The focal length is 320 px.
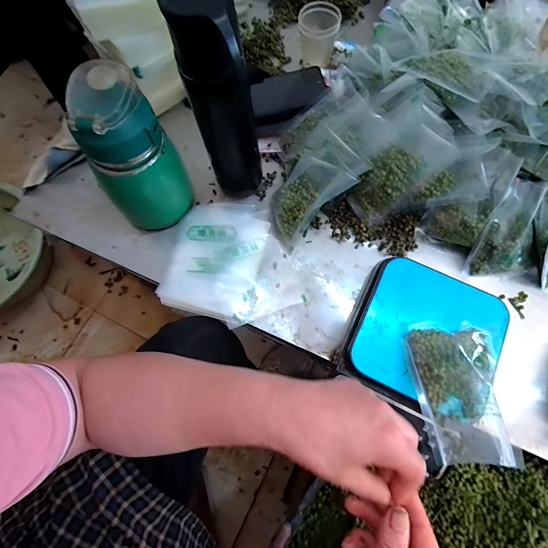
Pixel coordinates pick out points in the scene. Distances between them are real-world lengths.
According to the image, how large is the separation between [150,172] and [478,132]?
1.248 ft

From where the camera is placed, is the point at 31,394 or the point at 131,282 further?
the point at 131,282

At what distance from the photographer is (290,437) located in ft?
0.758

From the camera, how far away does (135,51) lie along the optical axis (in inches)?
15.95

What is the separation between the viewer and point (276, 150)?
0.492 meters

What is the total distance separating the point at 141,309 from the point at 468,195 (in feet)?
2.682

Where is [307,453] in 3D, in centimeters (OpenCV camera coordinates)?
(2.4, 13.1, 23.2)

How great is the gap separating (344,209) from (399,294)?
143 millimetres

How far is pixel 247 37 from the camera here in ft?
1.814

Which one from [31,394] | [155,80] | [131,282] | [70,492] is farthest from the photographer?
[131,282]

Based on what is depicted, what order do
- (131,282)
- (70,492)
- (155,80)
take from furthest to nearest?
(131,282) > (155,80) > (70,492)

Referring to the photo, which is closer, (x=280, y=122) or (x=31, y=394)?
(x=31, y=394)

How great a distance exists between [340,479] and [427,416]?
5.09 inches

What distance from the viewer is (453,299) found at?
361mm

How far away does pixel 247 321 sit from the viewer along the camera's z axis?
40.4cm

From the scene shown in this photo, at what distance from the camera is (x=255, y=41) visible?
21.59 inches

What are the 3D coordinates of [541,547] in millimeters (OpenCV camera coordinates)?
(274, 281, 325)

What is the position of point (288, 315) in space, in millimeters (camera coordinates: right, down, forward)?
(20, 55, 416)

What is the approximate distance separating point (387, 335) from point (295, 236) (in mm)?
179

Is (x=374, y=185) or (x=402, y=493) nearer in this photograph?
(x=402, y=493)

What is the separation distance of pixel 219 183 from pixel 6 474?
1.284 ft

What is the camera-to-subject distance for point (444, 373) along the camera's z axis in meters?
0.314

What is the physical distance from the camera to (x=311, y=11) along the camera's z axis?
48.3 centimetres
